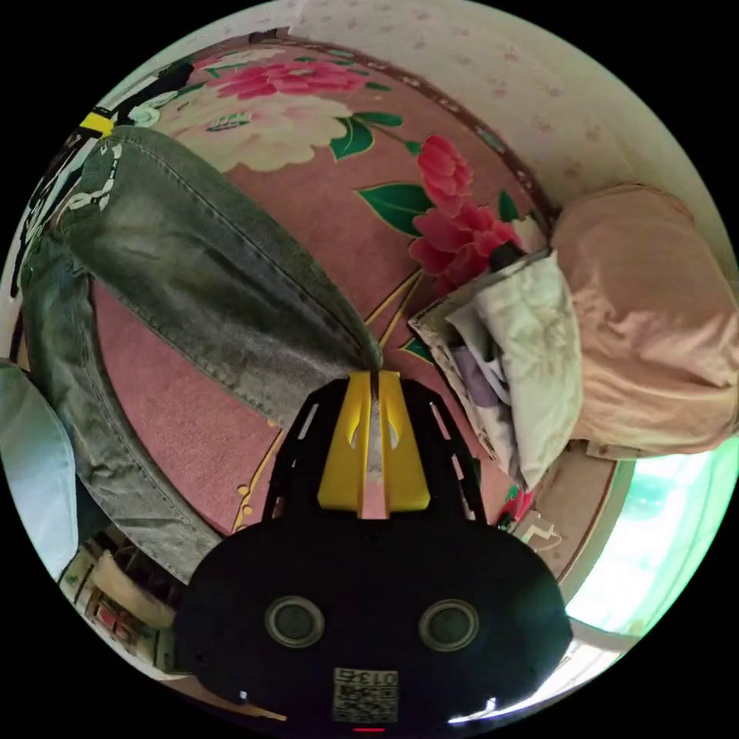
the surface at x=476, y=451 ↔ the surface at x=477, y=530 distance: 47 cm
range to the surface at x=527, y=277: 25 cm
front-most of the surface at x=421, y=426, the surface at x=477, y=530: the surface at x=477, y=530
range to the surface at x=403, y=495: 6 cm
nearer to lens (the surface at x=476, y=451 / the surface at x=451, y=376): the surface at x=451, y=376
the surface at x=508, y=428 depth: 33 cm
